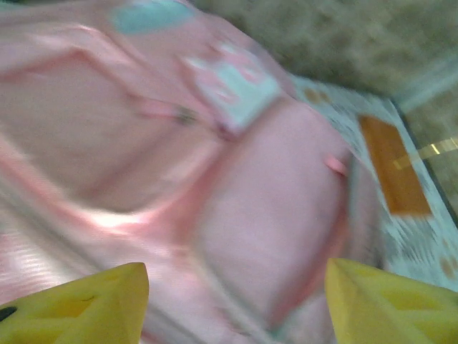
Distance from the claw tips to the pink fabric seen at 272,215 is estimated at 12.8 centimeters.
